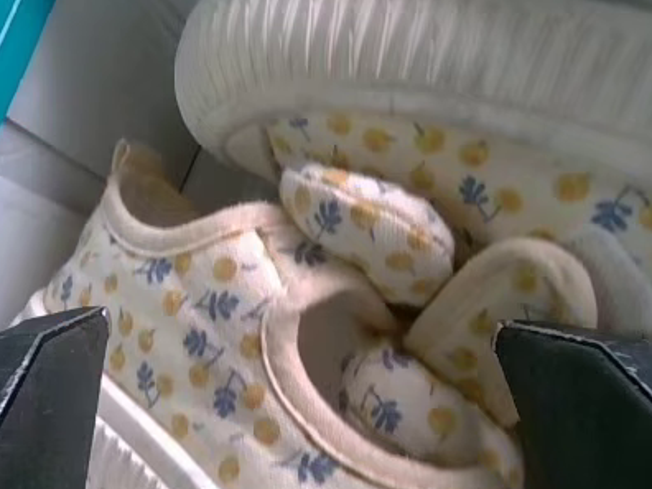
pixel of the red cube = No red cube in view.
cream shoes visible = Y.
depth at the point at <282, 153> = 127 mm.
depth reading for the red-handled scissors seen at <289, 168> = Not visible.
